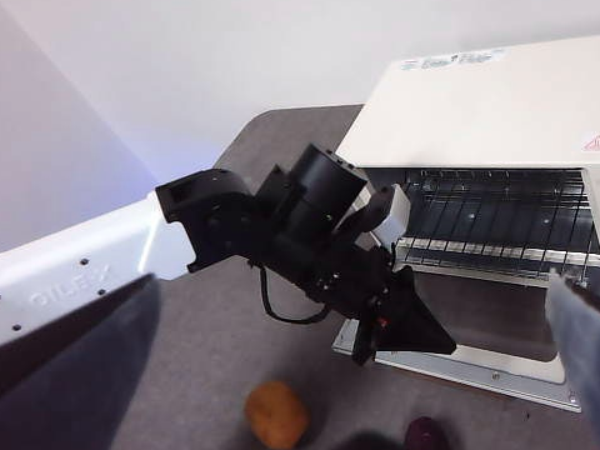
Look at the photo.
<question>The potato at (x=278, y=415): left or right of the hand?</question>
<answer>left</answer>
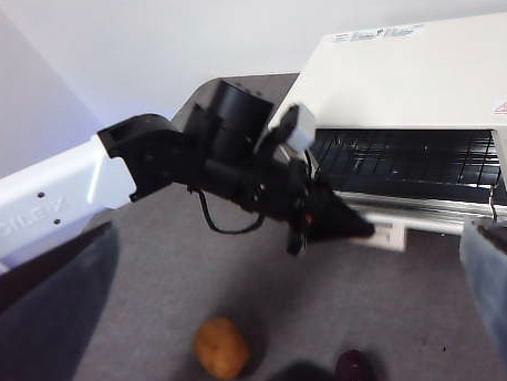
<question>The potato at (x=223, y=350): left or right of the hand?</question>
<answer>left</answer>
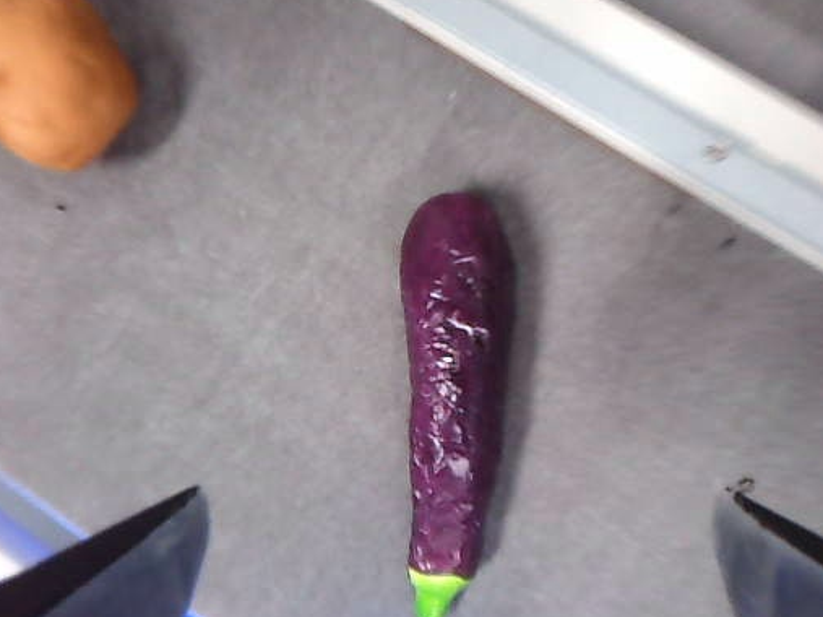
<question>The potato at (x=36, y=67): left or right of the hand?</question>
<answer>left</answer>
